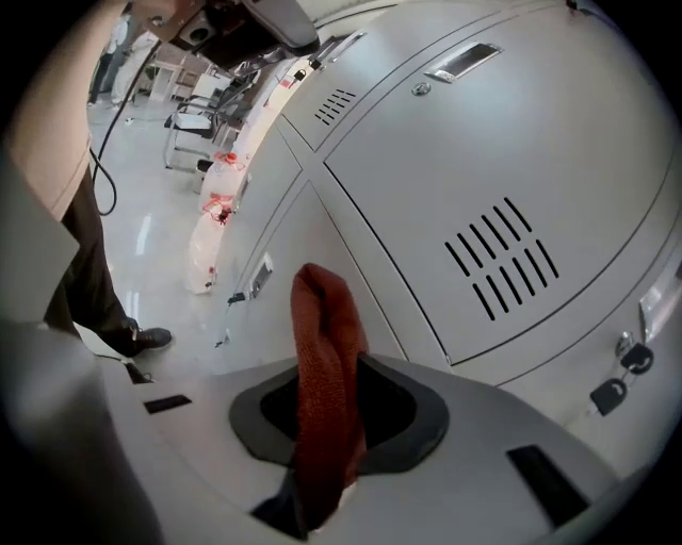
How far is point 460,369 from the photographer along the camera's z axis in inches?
3.86

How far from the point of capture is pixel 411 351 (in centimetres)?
12.4

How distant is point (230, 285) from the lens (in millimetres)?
452

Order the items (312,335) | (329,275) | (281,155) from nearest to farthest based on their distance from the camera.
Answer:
1. (312,335)
2. (329,275)
3. (281,155)

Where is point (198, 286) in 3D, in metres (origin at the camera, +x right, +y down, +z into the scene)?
(-0.754, 0.073, 0.677)

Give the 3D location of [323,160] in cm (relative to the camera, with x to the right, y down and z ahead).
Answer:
(-2.6, -15.1, 18.9)

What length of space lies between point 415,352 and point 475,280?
76mm

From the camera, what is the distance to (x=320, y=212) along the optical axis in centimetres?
19.2

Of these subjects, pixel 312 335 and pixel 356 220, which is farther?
pixel 356 220

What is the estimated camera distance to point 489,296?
89 millimetres

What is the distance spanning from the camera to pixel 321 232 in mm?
190

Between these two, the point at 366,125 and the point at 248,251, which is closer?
the point at 366,125

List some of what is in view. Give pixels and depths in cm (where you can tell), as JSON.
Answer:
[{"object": "floor", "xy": [142, 231]}, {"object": "red cloth", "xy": [325, 372], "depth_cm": 7.7}]

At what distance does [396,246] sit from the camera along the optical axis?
13.3 centimetres

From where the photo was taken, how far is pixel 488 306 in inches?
3.51

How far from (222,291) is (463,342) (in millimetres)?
708

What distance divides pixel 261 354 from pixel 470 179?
43.6 centimetres

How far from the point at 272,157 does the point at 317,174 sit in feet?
0.632
